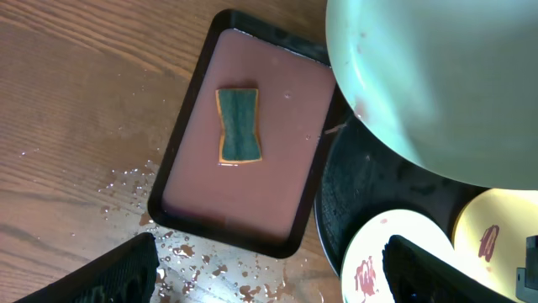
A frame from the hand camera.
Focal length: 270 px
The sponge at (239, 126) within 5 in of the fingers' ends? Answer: No.
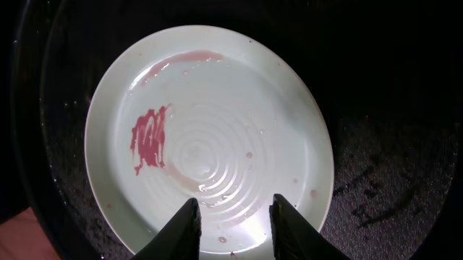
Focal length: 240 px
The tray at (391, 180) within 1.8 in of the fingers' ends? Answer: No.
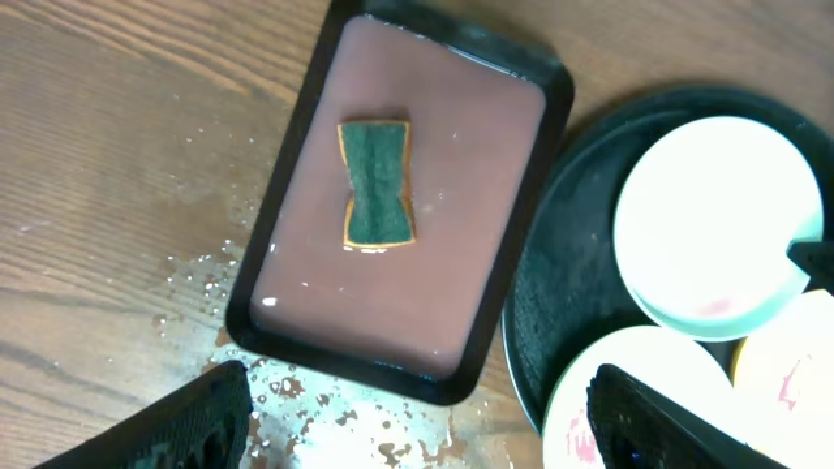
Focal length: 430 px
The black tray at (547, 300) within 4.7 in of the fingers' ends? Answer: No.
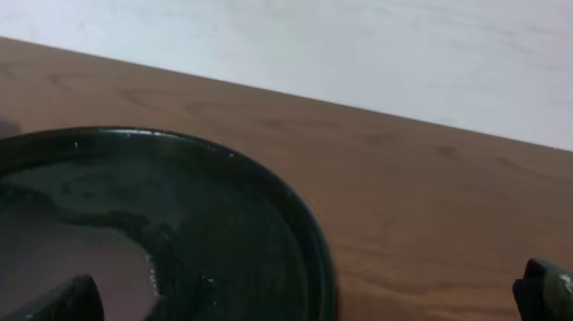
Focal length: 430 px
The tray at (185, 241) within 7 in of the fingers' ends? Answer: No.
